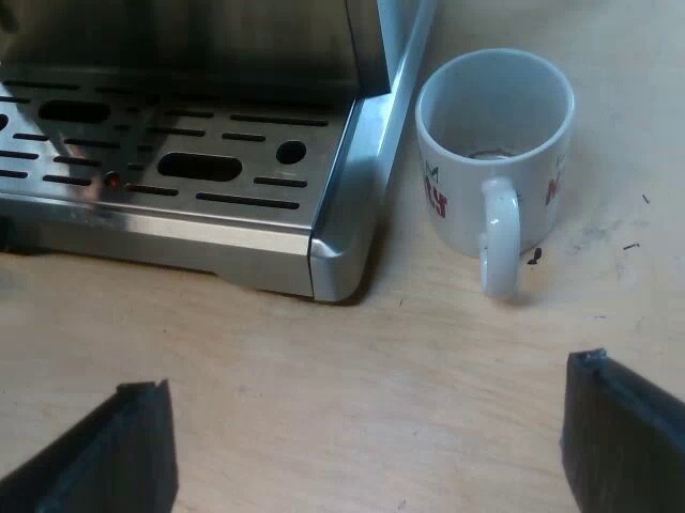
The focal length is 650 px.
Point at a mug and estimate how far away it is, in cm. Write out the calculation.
Location: (496, 139)
Opposite edges: (471, 257), (506, 49)
Size in pixels = sqrt((506 - 471)^2 + (257 - 49)^2) = 211 px
True size ≈ 12.2 cm
Depth = focal length * true size / size in pixels = 650 * 12.2 / 211 = 37.6 cm
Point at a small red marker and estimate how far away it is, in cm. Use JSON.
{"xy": [112, 184], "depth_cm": 41.6}
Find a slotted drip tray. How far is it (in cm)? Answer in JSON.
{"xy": [193, 161], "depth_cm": 41.8}
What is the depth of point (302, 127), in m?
0.41
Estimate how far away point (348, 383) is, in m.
0.38
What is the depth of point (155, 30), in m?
0.42
